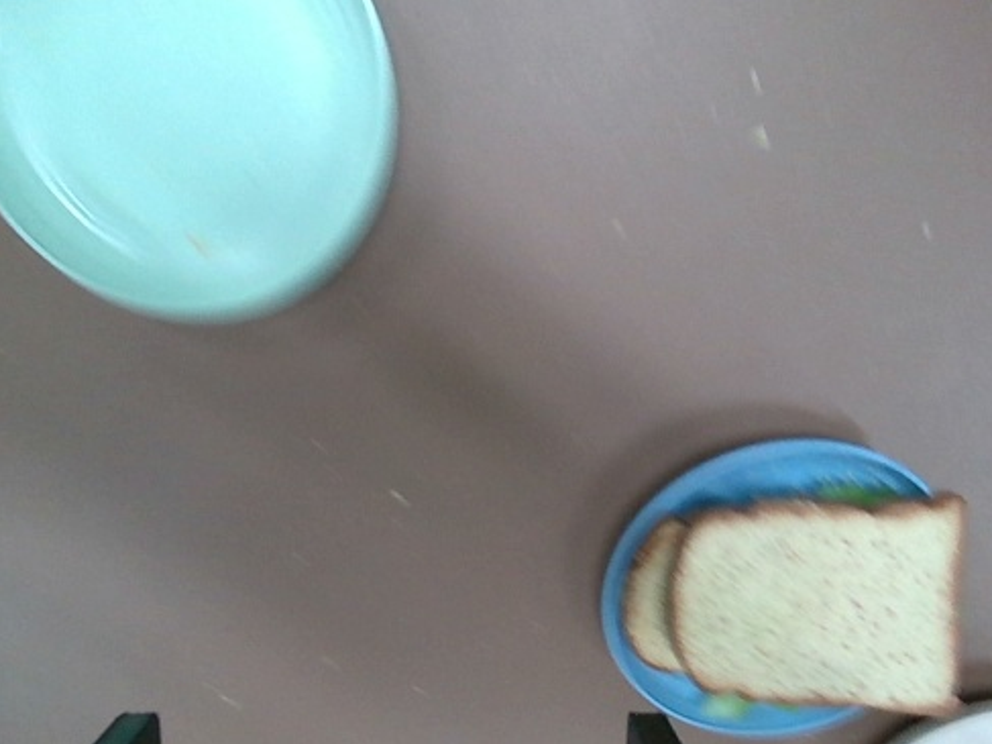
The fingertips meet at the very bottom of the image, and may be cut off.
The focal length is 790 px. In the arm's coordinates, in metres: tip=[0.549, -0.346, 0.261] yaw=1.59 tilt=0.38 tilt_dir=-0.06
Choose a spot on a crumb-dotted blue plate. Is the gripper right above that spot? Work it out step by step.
Crumb-dotted blue plate: pixel (166, 104)
Going straight down, the gripper lands at: (439, 315)
Gap right in the picture ≈ -0.124 m
Gap up in the picture ≈ 0.103 m
Picture right, in the arm's axes = (cos(yaw), sin(yaw)) = (cos(1.59), sin(1.59)) = (-0.019, 1.000)
Picture up, in the arm's axes = (-sin(yaw), cos(yaw)) = (-1.000, -0.019)
Move = gap right × picture right + gap up × picture up = -0.124 × (-0.019, 1.000) + 0.103 × (-1.000, -0.019) = (-0.101, -0.126) m
Target = tip + move = (0.549, -0.346) + (-0.101, -0.126) = (0.448, -0.472) m
Distance to move = √((-0.101)² + (-0.126)²) = 0.161 m
Lined up (within 0.02 m)? 0.161 ≥ 0.02, so no
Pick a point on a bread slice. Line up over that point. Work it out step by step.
Bread slice: pixel (803, 604)
Going straight down, the gripper lands at: (439, 315)
Gap right in the picture ≈ 0.190 m
Gap up in the picture ≈ -0.141 m
Picture right, in the arm's axes = (cos(yaw), sin(yaw)) = (cos(1.59), sin(1.59)) = (-0.019, 1.000)
Picture up, in the arm's axes = (-sin(yaw), cos(yaw)) = (-1.000, -0.019)
Move = gap right × picture right + gap up × picture up = 0.190 × (-0.019, 1.000) + (-0.141) × (-1.000, -0.019) = (0.137, 0.193) m
Target = tip + move = (0.549, -0.346) + (0.137, 0.193) = (0.686, -0.153) m
Distance to move = √(0.137² + 0.193²) = 0.237 m
Lined up before moving (within 0.02 m)? 0.237 ≥ 0.02, so no
